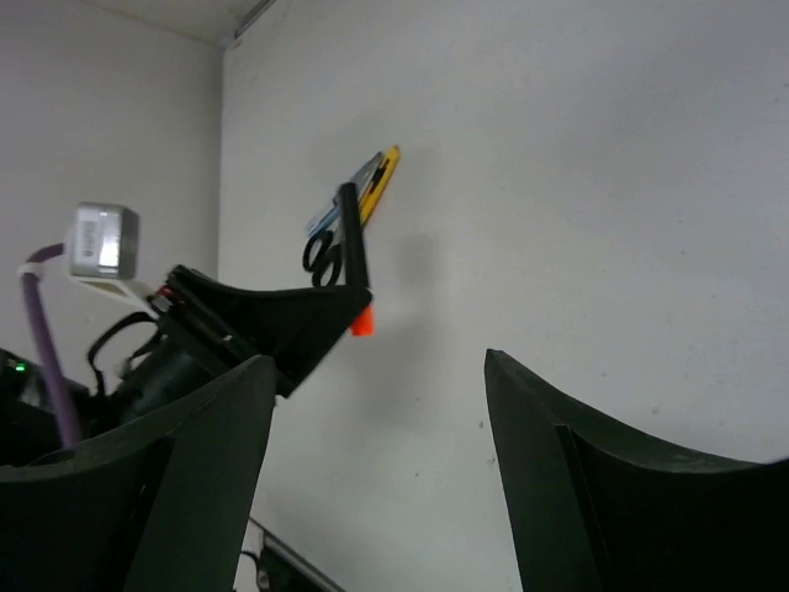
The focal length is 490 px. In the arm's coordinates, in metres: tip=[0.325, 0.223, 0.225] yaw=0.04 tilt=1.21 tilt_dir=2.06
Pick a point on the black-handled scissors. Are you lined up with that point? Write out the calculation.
Black-handled scissors: pixel (322, 258)
Spot straight below the gripper: (655, 358)
Offset right in the image ~ -0.327 m
Offset up in the image ~ 0.113 m
Image right, in the arm's axes = (cos(yaw), sin(yaw)) = (cos(0.04), sin(0.04)) = (0.999, 0.040)
Image up, in the arm's axes = (-sin(yaw), cos(yaw)) = (-0.040, 0.999)
Move = offset right * image right + offset up * image up = -0.327 * (0.999, 0.040) + 0.113 * (-0.040, 0.999) = (-0.331, 0.100) m
Target = tip + move = (0.325, 0.223) + (-0.331, 0.100) = (-0.006, 0.323) m
Distance to move = sqrt((-0.331)**2 + 0.100**2) = 0.346 m
Lined up (within 0.02 m)? 0.346 >= 0.02, so no
